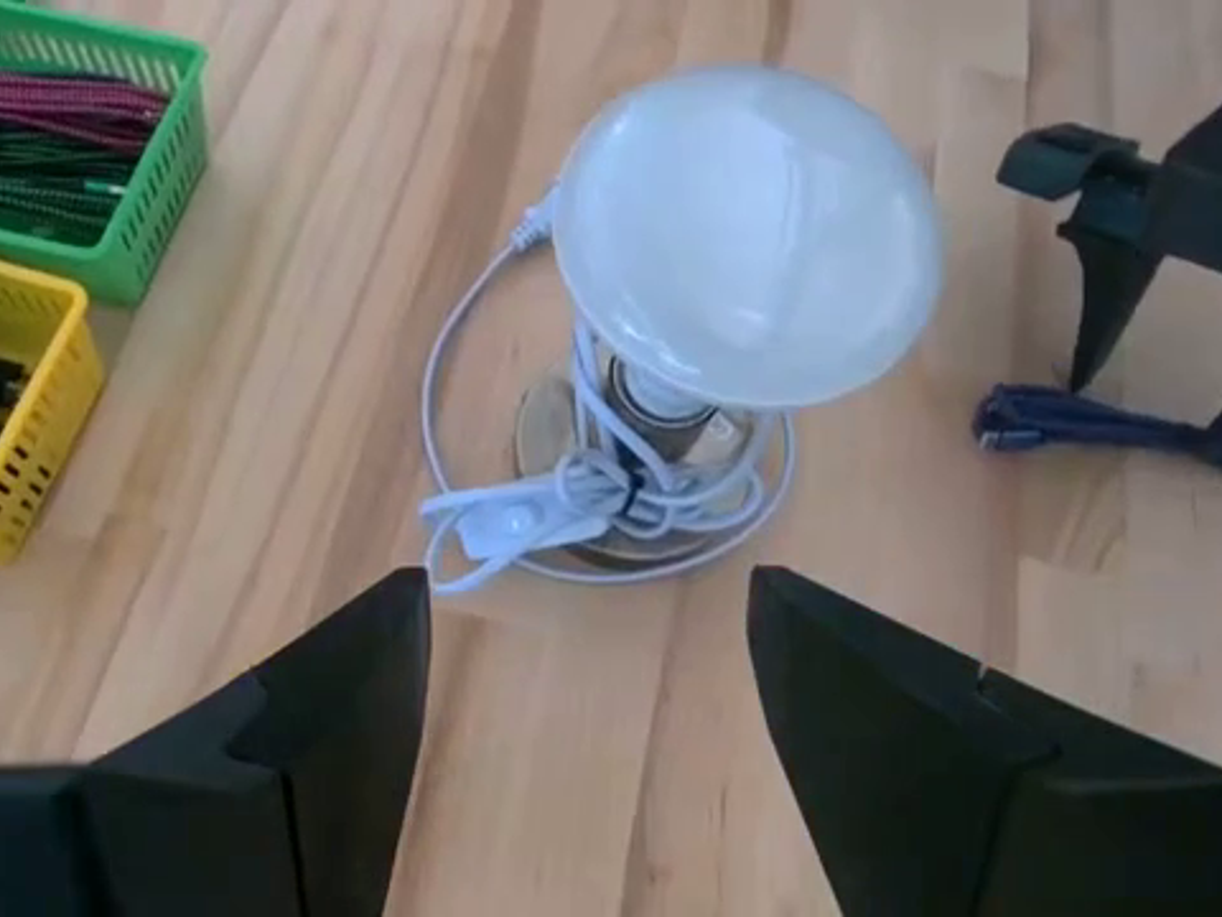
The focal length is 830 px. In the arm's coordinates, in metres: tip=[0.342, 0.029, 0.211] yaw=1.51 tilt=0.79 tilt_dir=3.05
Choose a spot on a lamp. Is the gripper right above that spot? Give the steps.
Lamp: at (744, 230)
Spot straight below the gripper: (531, 768)
Gap right in the image ≈ 0.042 m
Gap up in the image ≈ 0.101 m
Image right, in the arm's axes = (cos(yaw), sin(yaw)) = (cos(1.51), sin(1.51)) = (0.061, 0.998)
Image up, in the arm's axes = (-sin(yaw), cos(yaw)) = (-0.998, 0.061)
Move = gap right * image right + gap up * image up = 0.042 * (0.061, 0.998) + 0.101 * (-0.998, 0.061) = (-0.098, 0.048) m
Goal = tip + move = (0.342, 0.029) + (-0.098, 0.048) = (0.244, 0.077) m
Length of the move = sqrt((-0.098)^2 + 0.048^2) = 0.109 m
Lined up (within 0.02 m)? 0.109 >= 0.02, so no
